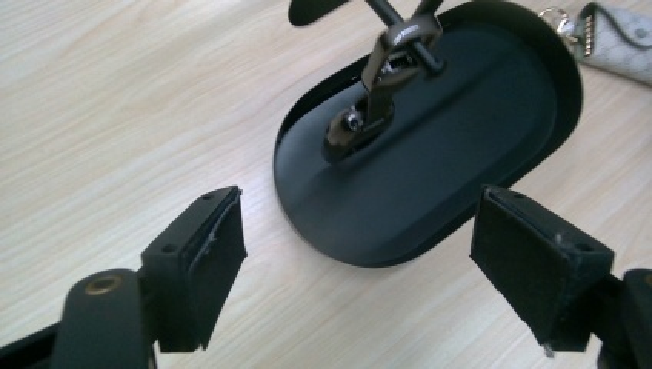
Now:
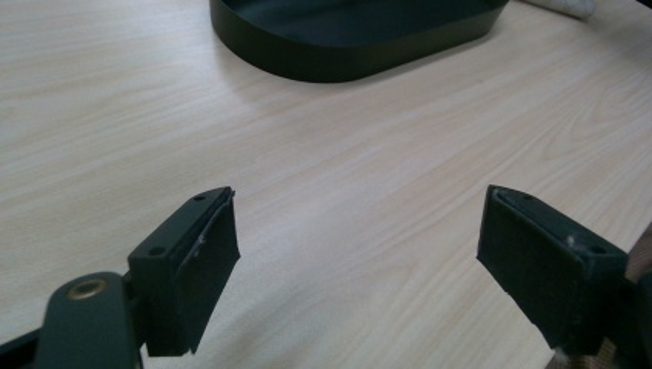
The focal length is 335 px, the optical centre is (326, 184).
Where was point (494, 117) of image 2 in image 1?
hidden
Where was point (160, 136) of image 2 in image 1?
[261, 347]
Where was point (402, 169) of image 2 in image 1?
[442, 351]
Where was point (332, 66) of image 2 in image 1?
[392, 261]
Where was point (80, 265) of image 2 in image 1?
out of view
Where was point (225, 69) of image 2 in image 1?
[298, 261]
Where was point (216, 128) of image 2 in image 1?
[300, 332]
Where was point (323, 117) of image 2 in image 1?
[382, 304]
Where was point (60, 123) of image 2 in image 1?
hidden
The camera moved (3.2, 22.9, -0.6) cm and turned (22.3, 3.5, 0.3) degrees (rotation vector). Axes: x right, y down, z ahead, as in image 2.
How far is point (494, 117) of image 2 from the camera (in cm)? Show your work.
Match in image 1: hidden, so can't triangulate
Depth ≈ 24.9 cm
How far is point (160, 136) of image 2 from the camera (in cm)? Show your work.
Match in image 1: (261, 347)
Lens distortion: small
Without the rotation = (261, 347) rotated by (-22.3, -3.5, -0.3) degrees = (214, 566)
Disparity in y = 566 − 136 = 430 px
Pixels from centre = 566 − 184 = 382 px
Depth = (focal length × move down − pixels from centre × move ahead) ÷ disparity = (335 × 22.9 − 382 × (-0.6)) ÷ 430 = (7671.5 − (-229.2)) ÷ 430 = 7900.7 ÷ 430 = 18.4 cm
